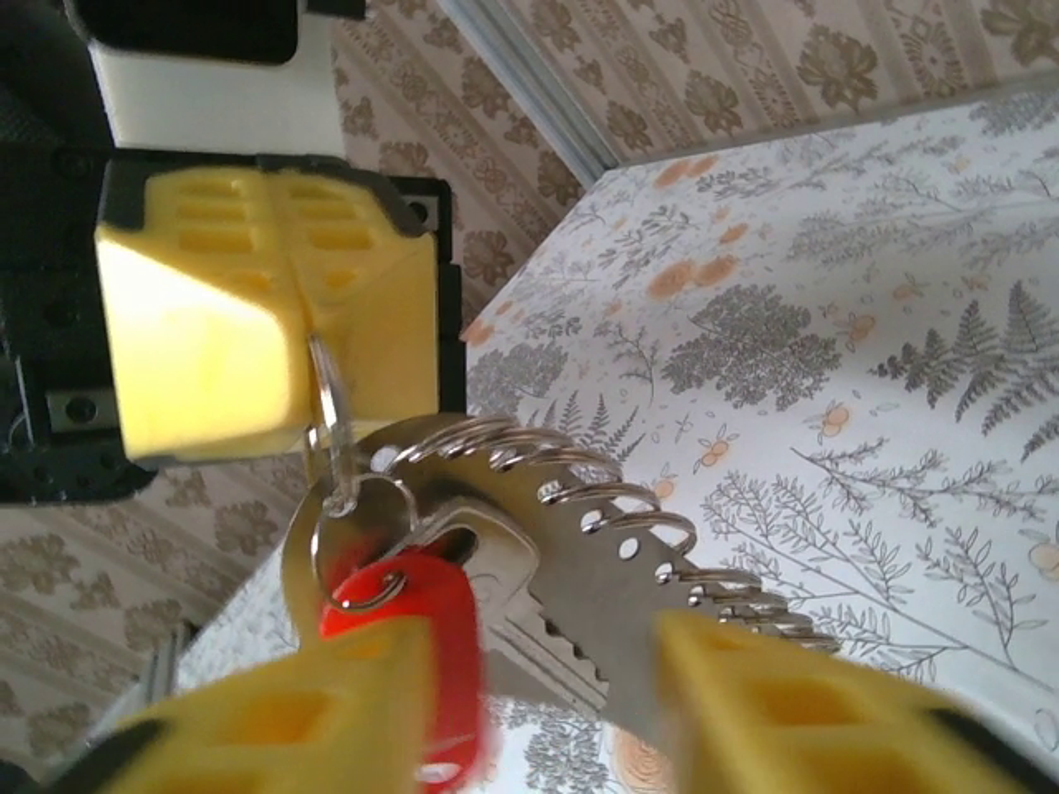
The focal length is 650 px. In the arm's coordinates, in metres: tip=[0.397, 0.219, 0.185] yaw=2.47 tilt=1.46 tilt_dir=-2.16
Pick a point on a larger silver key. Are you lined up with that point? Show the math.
Larger silver key: at (555, 621)
Where the gripper would land if lowered straight down: below the image
Offset right in the image ≈ -0.006 m
Offset up in the image ≈ 0.013 m
Image right, in the arm's axes = (cos(yaw), sin(yaw)) = (cos(2.47), sin(2.47)) = (-0.783, 0.622)
Image up, in the arm's axes = (-sin(yaw), cos(yaw)) = (-0.622, -0.783)
Move = offset right · image right + offset up · image up = -0.006 · (-0.783, 0.622) + 0.013 · (-0.622, -0.783) = (-0.003, -0.014) m
New position = tip + move = (0.397, 0.219) + (-0.003, -0.014) = (0.394, 0.205) m
Length of the move = √((-0.003)² + (-0.014)²) = 0.014 m
Lined up (within 0.02 m)? 0.014 < 0.02, so yes
